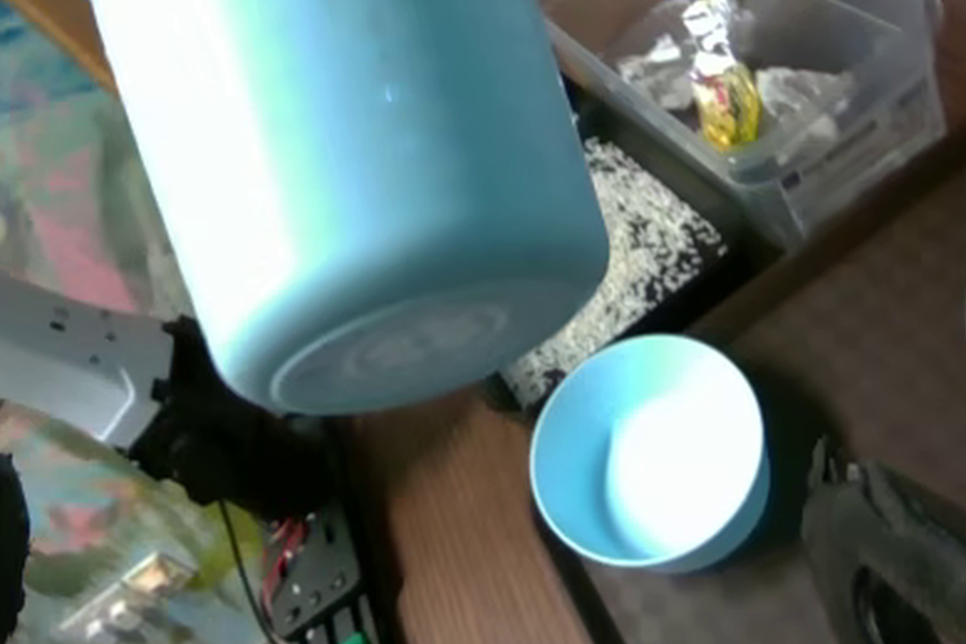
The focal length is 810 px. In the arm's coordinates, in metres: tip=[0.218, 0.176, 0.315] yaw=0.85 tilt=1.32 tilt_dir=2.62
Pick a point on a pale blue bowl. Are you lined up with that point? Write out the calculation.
Pale blue bowl: pixel (650, 464)
Where the gripper would land if lowered vertically: below the image
Error right in the image: about -0.068 m
Error up in the image: about 0.182 m
Image right, in the arm's axes = (cos(yaw), sin(yaw)) = (cos(0.85), sin(0.85)) = (0.660, 0.751)
Image up, in the arm's axes = (-sin(yaw), cos(yaw)) = (-0.751, 0.660)
Move = error right * image right + error up * image up = -0.068 * (0.660, 0.751) + 0.182 * (-0.751, 0.660) = (-0.182, 0.069) m
Goal = tip + move = (0.218, 0.176) + (-0.182, 0.069) = (0.036, 0.245) m
Distance to move = sqrt((-0.182)^2 + 0.069^2) = 0.195 m
Lined up (within 0.02 m)? 0.195 >= 0.02, so no
